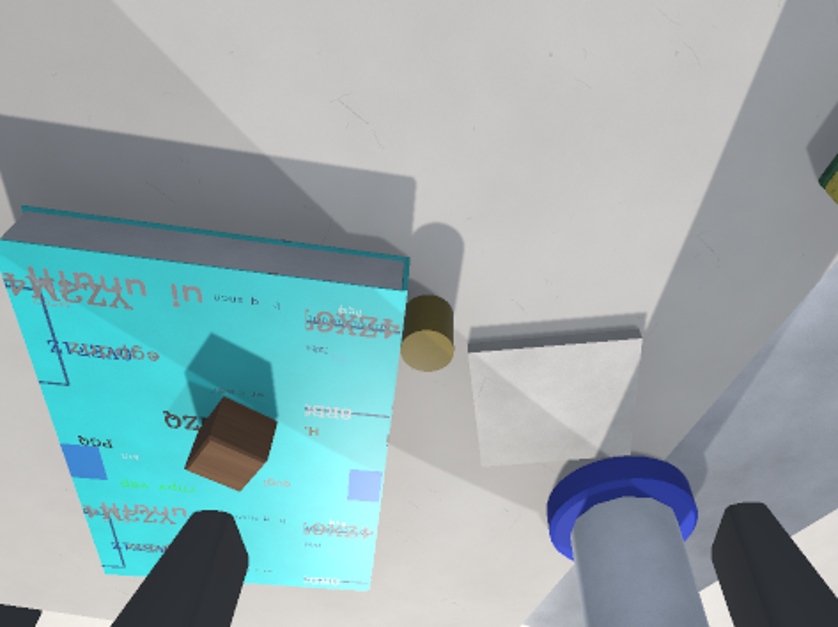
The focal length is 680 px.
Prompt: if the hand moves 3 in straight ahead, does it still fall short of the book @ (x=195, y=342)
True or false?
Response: True

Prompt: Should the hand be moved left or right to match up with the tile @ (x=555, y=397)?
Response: Right

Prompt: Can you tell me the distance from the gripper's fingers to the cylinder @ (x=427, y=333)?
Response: 7.4 in

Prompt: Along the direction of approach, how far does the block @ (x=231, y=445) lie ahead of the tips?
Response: 5.5 in

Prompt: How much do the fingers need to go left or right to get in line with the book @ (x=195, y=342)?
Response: Left: 4.8 in

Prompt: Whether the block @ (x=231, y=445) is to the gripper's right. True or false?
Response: False

